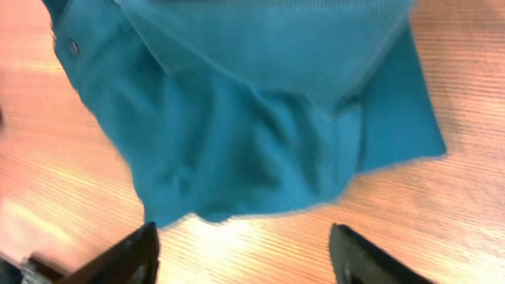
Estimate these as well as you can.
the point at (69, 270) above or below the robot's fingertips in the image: Below
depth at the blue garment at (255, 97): 6.6 in
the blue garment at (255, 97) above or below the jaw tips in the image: Above
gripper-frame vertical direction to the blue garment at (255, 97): Up
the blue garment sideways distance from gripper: Right 0.1 in
